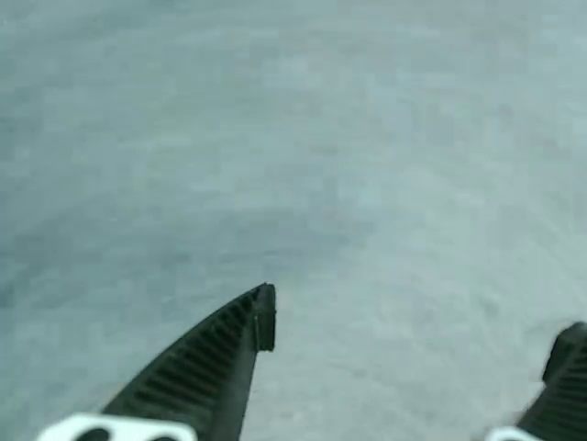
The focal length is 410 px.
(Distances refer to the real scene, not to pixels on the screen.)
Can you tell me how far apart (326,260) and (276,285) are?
22 millimetres

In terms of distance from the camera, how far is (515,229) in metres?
0.18

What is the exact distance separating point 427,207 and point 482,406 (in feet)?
0.32

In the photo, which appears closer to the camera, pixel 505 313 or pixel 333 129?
pixel 333 129

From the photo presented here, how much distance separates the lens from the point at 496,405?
190mm

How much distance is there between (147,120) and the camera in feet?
0.48

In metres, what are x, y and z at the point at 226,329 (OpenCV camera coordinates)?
(-0.020, 0.027, 0.105)

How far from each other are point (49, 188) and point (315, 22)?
111 mm

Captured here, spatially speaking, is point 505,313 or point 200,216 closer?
point 200,216

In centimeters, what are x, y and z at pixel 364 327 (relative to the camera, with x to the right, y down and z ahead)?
(2.5, 4.5, 17.4)

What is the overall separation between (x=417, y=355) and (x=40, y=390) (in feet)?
0.49

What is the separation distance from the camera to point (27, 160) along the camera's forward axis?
0.458ft

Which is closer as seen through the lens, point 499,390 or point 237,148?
point 237,148

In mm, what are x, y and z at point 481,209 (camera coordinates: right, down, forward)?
(75, -5, 176)

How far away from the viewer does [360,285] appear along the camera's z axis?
171 mm

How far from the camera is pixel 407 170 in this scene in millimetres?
167

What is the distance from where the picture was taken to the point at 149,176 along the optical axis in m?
0.15

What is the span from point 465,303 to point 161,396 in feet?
0.46

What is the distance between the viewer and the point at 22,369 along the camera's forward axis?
0.494 ft

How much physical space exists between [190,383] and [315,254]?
3.38 inches

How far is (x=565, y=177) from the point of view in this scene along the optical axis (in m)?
0.18
